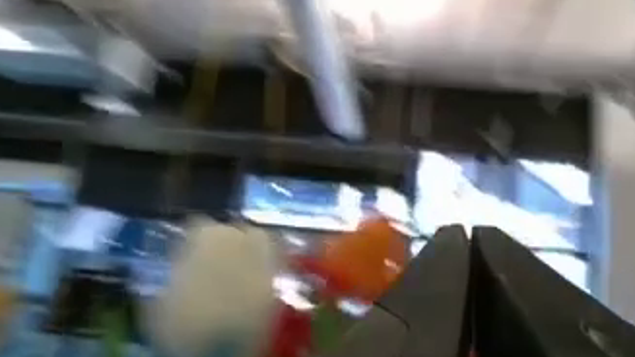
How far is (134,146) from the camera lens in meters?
5.099

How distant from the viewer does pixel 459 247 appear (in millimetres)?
94

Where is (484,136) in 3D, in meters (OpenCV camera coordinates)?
(1.289, -0.320, 4.717)

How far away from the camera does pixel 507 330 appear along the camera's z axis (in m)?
0.076

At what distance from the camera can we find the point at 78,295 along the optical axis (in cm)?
438.4

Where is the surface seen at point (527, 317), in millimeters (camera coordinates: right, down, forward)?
(24, 16, 70)

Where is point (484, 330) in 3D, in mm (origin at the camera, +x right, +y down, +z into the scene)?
(23, 21, 87)

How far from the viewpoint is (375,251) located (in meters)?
0.312

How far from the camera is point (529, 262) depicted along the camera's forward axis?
3.38 inches

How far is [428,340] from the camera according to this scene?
0.216 ft

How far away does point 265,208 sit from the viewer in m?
4.872

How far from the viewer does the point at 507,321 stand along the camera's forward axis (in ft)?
0.248
